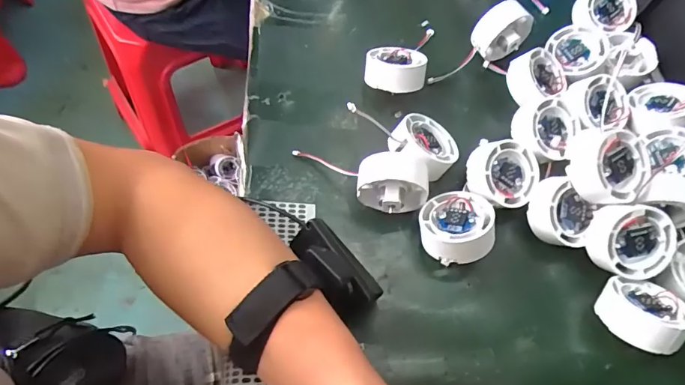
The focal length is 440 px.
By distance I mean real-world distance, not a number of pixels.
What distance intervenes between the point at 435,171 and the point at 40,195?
0.867 ft

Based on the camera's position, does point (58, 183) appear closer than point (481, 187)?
Yes

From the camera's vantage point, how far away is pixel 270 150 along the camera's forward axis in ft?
1.241

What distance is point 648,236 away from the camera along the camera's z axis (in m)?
0.320

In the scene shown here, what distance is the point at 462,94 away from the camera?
1.503 ft

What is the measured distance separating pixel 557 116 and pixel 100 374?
0.488m

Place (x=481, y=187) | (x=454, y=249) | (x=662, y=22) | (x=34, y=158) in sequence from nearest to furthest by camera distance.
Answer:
1. (x=34, y=158)
2. (x=454, y=249)
3. (x=481, y=187)
4. (x=662, y=22)

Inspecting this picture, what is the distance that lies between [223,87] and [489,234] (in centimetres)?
136.7

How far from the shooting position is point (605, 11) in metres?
0.450

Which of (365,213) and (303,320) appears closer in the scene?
(303,320)

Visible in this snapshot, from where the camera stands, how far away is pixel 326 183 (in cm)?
37.3

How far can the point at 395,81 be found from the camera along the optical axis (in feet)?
1.260

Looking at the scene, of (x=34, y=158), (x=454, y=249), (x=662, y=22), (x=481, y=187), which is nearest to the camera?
(x=34, y=158)

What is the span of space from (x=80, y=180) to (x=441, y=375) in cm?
26.1

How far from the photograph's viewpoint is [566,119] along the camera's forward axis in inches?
15.03

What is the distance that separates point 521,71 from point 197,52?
63.2cm

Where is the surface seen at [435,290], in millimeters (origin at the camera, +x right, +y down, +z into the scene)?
(70, 74, 333)

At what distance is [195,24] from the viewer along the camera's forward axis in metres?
0.770

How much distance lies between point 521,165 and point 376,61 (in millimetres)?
154

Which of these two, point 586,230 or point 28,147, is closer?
point 28,147

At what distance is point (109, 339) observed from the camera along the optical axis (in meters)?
0.453

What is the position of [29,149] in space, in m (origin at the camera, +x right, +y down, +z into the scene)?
(-0.175, -0.024, 0.246)

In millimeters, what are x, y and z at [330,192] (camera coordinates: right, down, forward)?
(-10, 0, 368)
